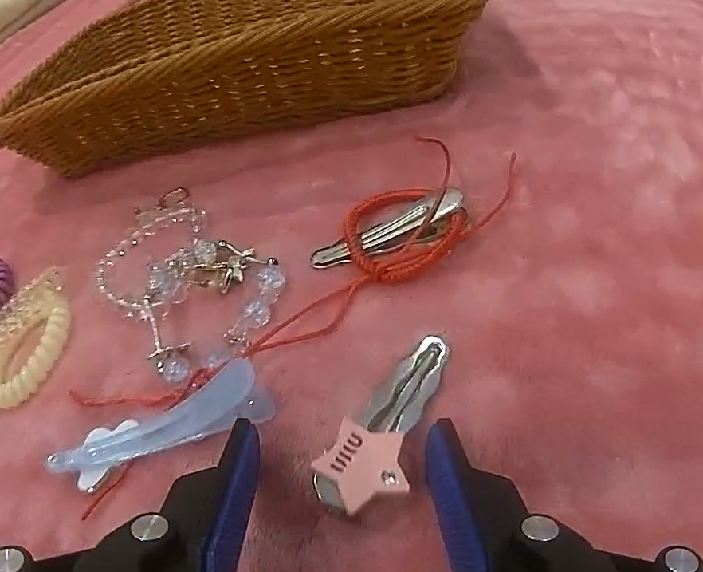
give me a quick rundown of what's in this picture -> A two-fingered gripper over a pink fabric surface with hair clips, a clear beaded bracelet, a red cord bracelet and coiled hair ties, with a brown wicker basket behind them.
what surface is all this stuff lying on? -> a pink, plush-looking cloth
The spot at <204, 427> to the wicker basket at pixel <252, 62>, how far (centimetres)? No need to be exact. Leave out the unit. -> 15
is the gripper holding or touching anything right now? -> It doesn't look like it's gripping anything yet; the open fingers are on either side of a silver clip with a pink star.
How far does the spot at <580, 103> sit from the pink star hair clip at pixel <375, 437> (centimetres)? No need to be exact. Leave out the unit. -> 18
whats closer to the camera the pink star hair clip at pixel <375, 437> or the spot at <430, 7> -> pink star hair clip at pixel <375, 437>
